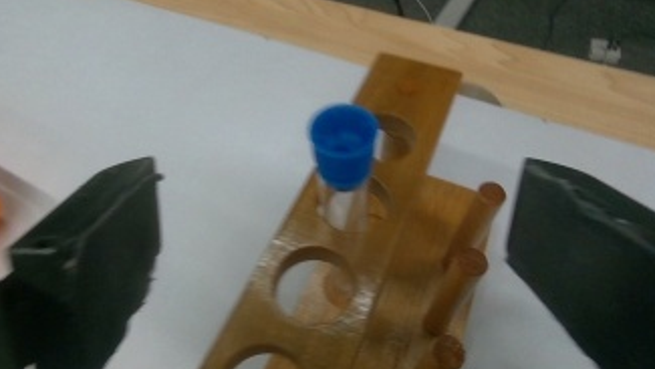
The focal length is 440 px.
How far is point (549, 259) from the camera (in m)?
0.078
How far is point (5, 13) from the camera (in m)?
0.394
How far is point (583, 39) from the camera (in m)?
1.287
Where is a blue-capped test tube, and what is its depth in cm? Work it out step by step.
Position in the image: (345, 126)
Edge pixels: (317, 164), (369, 170)
Apparent span = √((369 − 317)² + (170 − 164)²) = 52 px
Physical span ≈ 1.3 cm
Depth = focal length × physical span / apparent span = 440 × 1.3 / 52 = 11.0 cm
